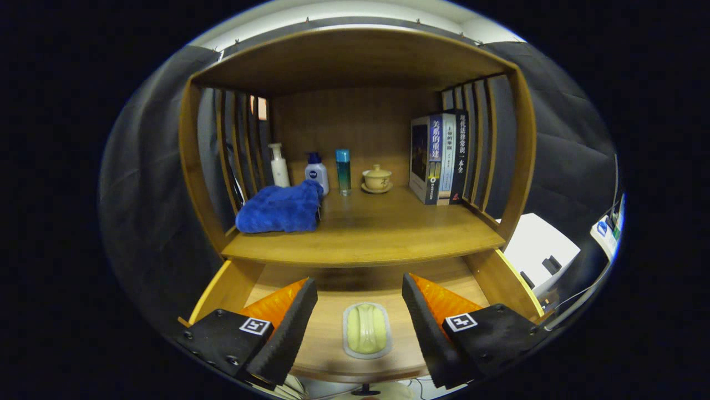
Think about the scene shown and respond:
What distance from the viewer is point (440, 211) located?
0.404 m

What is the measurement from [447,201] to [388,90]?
1.370 ft

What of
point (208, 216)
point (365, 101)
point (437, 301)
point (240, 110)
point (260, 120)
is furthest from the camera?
point (365, 101)

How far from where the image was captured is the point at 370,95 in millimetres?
452

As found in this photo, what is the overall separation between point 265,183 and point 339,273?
34.6 cm

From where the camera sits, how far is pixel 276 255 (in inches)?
10.77

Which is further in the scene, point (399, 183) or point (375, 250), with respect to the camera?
point (399, 183)

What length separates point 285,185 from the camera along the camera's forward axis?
49.3 cm

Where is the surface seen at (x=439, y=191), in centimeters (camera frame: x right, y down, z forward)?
(19.6, -4.5, 41.8)

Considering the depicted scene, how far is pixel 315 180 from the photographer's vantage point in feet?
1.629

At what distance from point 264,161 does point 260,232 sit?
25.8cm

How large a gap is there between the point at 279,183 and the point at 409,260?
416 millimetres

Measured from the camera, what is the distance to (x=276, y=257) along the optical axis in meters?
0.268

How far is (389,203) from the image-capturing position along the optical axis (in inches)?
18.11

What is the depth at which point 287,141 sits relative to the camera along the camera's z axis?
0.507 m

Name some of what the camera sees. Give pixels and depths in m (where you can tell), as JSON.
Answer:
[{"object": "open wooden drawer", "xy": [327, 355]}, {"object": "countertop", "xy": [383, 233], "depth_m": 0.330}, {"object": "smooth oblong soap bar", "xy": [366, 329], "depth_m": 0.235}, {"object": "soft blue towel", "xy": [280, 210], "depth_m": 0.317}]

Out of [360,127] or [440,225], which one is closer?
[440,225]

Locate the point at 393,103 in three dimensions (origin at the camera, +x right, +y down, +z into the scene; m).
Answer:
(0.101, -0.363, 0.465)
